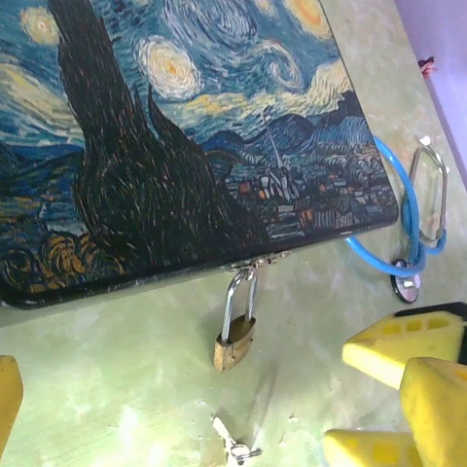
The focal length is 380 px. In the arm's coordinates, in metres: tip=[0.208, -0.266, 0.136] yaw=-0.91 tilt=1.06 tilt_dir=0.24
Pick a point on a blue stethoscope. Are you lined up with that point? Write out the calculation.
Blue stethoscope: at (413, 239)
Going straight down, the gripper lands at: (64, 372)
Error right in the image ≈ 0.336 m
Error up in the image ≈ 0.148 m
Image right, in the arm's axes = (cos(yaw), sin(yaw)) = (cos(-0.91), sin(-0.91)) = (0.614, -0.790)
Image up, in the arm's axes = (-sin(yaw), cos(yaw)) = (0.790, 0.614)
Move = error right * image right + error up * image up = 0.336 * (0.614, -0.790) + 0.148 * (0.790, 0.614) = (0.323, -0.175) m
Target = tip + move = (0.208, -0.266) + (0.323, -0.175) = (0.531, -0.441) m
Length of the move = sqrt(0.323^2 + (-0.175)^2) = 0.367 m
Lined up (within 0.02 m)? 0.367 >= 0.02, so no
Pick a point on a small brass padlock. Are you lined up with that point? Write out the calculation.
Small brass padlock: at (233, 342)
Going straight down, the gripper lands at: (64, 372)
Error right in the image ≈ 0.085 m
Error up in the image ≈ 0.020 m
Image right, in the arm's axes = (cos(yaw), sin(yaw)) = (cos(-0.91), sin(-0.91)) = (0.614, -0.790)
Image up, in the arm's axes = (-sin(yaw), cos(yaw)) = (0.790, 0.614)
Move = error right * image right + error up * image up = 0.085 * (0.614, -0.790) + 0.020 * (0.790, 0.614) = (0.068, -0.055) m
Target = tip + move = (0.208, -0.266) + (0.068, -0.055) = (0.276, -0.321) m
Length of the move = sqrt(0.068^2 + (-0.055)^2) = 0.087 m
Lined up (within 0.02 m)? 0.087 >= 0.02, so no
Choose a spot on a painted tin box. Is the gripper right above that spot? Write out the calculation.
Painted tin box: at (138, 127)
Going straight down, the gripper lands at: (64, 372)
Error right in the image ≈ -0.011 m (measured in the arm's xy plane; from this camera angle, the point appears right of the landing spot)
Error up in the image ≈ 0.087 m
Image right, in the arm's axes = (cos(yaw), sin(yaw)) = (cos(-0.91), sin(-0.91)) = (0.614, -0.790)
Image up, in the arm's axes = (-sin(yaw), cos(yaw)) = (0.790, 0.614)
Move = error right * image right + error up * image up = -0.011 * (0.614, -0.790) + 0.087 * (0.790, 0.614) = (0.062, 0.062) m
Target = tip + move = (0.208, -0.266) + (0.062, 0.062) = (0.270, -0.204) m
Length of the move = sqrt(0.062^2 + 0.062^2) = 0.088 m
Lined up (within 0.02 m)? 0.088 >= 0.02, so no
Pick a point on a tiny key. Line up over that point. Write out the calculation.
Tiny key: at (233, 445)
Going straight down, the gripper lands at: (64, 372)
Error right in the image ≈ 0.106 m
Error up in the image ≈ -0.035 m
Image right, in the arm's axes = (cos(yaw), sin(yaw)) = (cos(-0.91), sin(-0.91)) = (0.614, -0.790)
Image up, in the arm's axes = (-sin(yaw), cos(yaw)) = (0.790, 0.614)
Move = error right * image right + error up * image up = 0.106 * (0.614, -0.790) + (-0.035) * (0.790, 0.614) = (0.037, -0.105) m
Target = tip + move = (0.208, -0.266) + (0.037, -0.105) = (0.245, -0.371) m
Length of the move = sqrt(0.037^2 + (-0.105)^2) = 0.111 m
Already lined up (within 0.02 m)? 0.111 >= 0.02, so no
